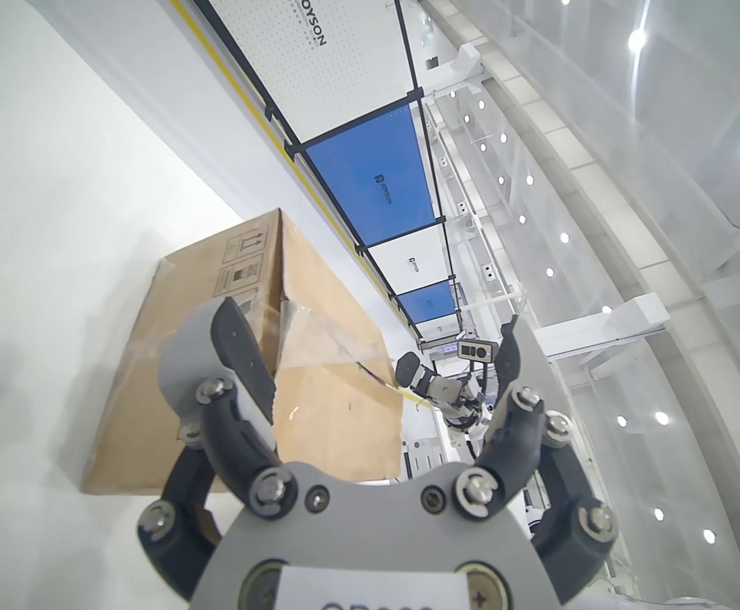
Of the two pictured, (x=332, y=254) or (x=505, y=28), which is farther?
(x=505, y=28)

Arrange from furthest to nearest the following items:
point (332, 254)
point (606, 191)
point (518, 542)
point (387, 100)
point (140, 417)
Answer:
point (606, 191) > point (332, 254) > point (387, 100) > point (140, 417) > point (518, 542)

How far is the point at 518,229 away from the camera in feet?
21.181

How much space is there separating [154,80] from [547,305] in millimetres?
6820

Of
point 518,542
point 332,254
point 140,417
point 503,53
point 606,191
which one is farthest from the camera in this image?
point 503,53

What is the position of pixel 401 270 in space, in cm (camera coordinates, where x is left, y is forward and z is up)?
(-35.8, 386.5, 49.3)

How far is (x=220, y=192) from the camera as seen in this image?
1.351 meters

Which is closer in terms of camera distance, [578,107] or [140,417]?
[140,417]

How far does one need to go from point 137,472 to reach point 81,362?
115mm

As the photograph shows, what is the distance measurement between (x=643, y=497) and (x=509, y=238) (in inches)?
221.02

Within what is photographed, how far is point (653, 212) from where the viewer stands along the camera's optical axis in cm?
405.2

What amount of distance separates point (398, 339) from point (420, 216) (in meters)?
1.963

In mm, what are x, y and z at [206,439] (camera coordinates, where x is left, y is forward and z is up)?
(42, 66, -33)

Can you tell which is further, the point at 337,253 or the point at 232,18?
the point at 337,253

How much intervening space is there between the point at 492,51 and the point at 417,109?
5978 mm

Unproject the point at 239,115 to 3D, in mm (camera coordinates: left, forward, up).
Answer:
(857, 1659, 1186)

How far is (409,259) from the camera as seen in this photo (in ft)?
12.118

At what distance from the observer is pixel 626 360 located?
4688 millimetres

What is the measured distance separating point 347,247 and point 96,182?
2881 millimetres

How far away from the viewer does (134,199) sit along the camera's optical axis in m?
0.296

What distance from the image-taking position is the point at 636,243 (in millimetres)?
4259

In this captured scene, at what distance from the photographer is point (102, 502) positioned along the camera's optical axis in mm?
200

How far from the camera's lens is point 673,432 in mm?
3884
